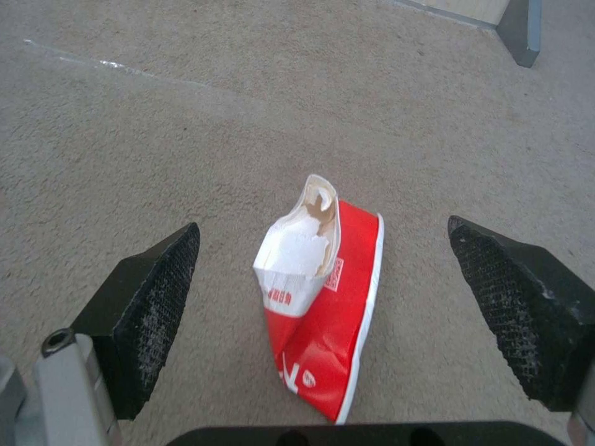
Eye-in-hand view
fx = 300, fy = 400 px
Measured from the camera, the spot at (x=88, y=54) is 13.0 in away.
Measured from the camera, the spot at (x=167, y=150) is 11.4 in away.
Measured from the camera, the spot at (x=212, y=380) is 8.0 in away.
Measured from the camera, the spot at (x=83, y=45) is 13.3 in away.
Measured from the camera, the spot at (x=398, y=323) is 9.2 in away.
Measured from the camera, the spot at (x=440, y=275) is 10.5 in away.
